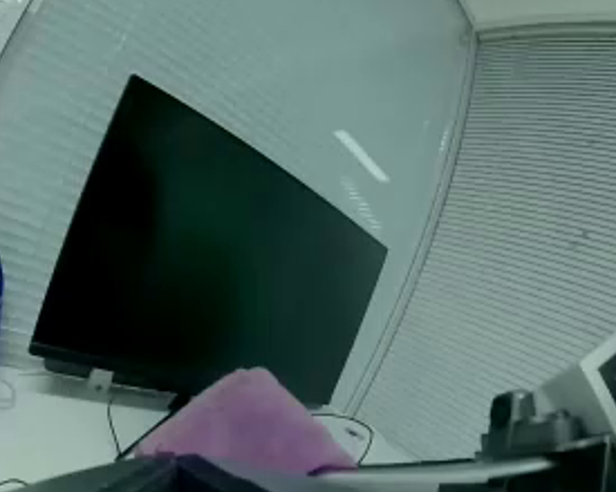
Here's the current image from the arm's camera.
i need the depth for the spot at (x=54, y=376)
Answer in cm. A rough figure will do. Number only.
42
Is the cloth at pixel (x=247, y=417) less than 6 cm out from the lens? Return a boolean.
False
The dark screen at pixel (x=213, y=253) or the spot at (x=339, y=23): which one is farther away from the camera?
spot at (x=339, y=23)
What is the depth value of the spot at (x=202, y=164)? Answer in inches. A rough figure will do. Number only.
17
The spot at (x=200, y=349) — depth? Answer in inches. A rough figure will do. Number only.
18
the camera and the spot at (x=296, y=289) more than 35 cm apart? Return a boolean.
True
